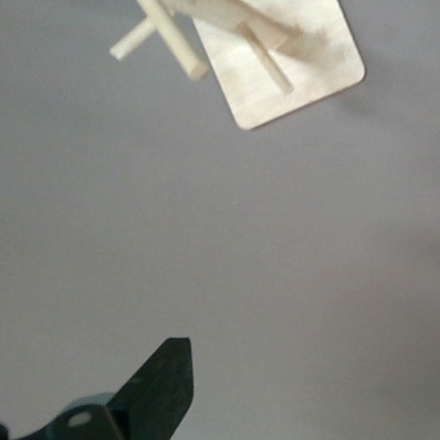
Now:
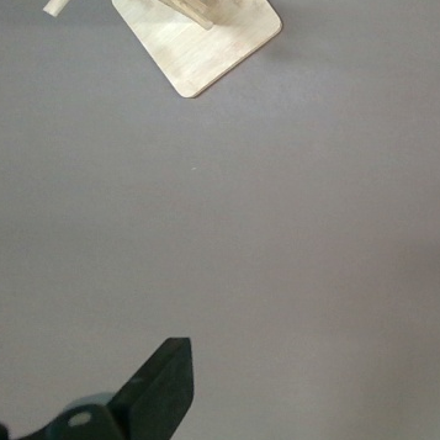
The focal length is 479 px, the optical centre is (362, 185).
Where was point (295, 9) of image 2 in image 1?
[383, 60]
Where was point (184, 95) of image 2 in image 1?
[242, 126]
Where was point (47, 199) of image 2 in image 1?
[78, 194]
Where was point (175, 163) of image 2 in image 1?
[217, 192]
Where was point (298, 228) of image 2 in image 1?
[329, 292]
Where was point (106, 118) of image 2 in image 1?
[156, 128]
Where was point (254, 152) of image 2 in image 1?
[302, 202]
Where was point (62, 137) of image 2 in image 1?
[106, 135]
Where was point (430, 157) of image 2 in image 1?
out of view
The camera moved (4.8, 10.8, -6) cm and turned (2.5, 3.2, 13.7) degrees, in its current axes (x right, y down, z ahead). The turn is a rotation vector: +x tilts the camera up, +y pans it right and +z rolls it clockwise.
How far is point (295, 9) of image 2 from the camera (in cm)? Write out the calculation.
Match in image 1: (383, 60)
Lens distortion: small
Corrected for the turn = (383, 60) rotated by (-2.5, -3.2, -13.7) degrees = (329, 84)
Shift in y = 84 − 9 = 75 px
Pixels from centre = 84 − 185 = -101 px
Depth = (focal length × move down − pixels from centre × move ahead) / shift = (479 × 10.8 − (-101) × (-6)) / 75 = (5173.2 − 606) / 75 = 4567.2 / 75 = 60.9 cm
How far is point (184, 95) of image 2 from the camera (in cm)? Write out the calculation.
Match in image 1: (242, 126)
Lens distortion: small
Corrected for the turn = (242, 126) rotated by (-2.5, -3.2, -13.7) degrees = (206, 180)
Shift in y = 180 − 95 = 85 px
Pixels from centre = 180 − 185 = -5 px
Depth = (focal length × move down − pixels from centre × move ahead) / shift = (479 × 10.8 − (-5) × (-6)) / 85 = (5173.2 − 30) / 85 = 5143.2 / 85 = 60.5 cm
